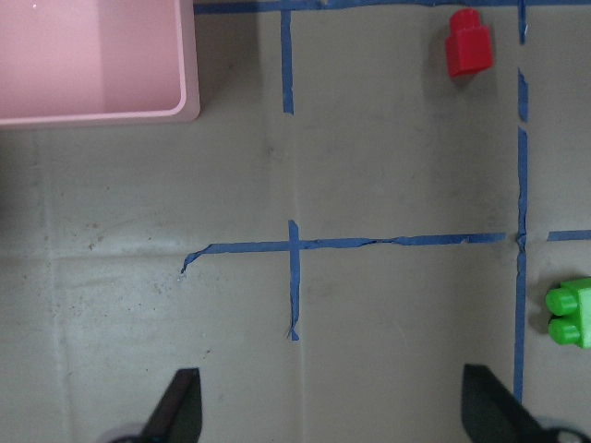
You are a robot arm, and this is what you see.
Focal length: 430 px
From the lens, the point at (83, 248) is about forty-four centimetres away.
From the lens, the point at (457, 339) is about forty-six centimetres away.
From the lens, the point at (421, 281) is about forty-five centimetres away.
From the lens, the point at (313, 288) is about forty-five centimetres away.
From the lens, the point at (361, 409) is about forty-six centimetres away.
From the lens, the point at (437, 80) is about forty-three centimetres away.
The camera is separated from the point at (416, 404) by forty-six centimetres.
